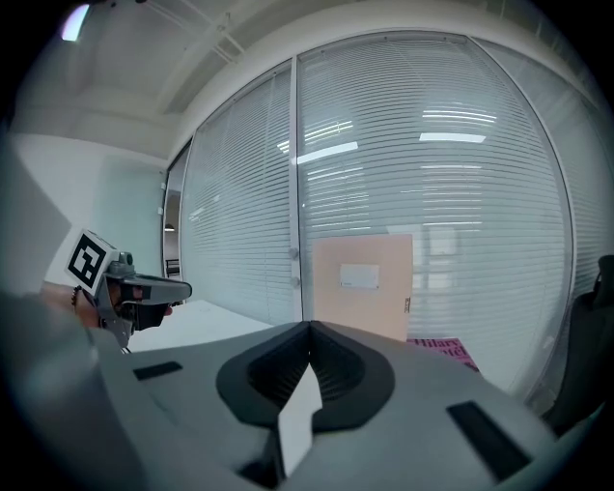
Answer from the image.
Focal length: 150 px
What distance separates point [337, 295] from the camera (cm)? Number only.
Answer: 33.6
What distance separates the beige board at [365, 285] from the camera (cm)? Number only.
Answer: 30.6
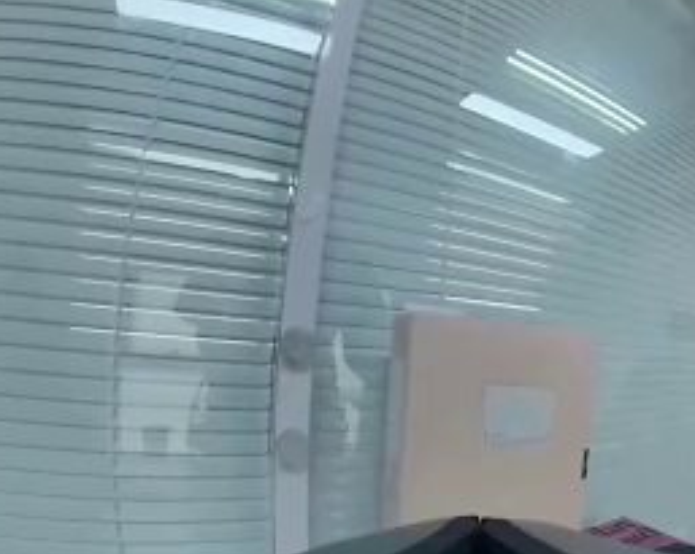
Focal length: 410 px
What distance separates point [382, 509] from the camera (cm)? Number only.
Answer: 41.0
What distance separates point [158, 536] from the camera (cm)? Number only.
Answer: 35.3
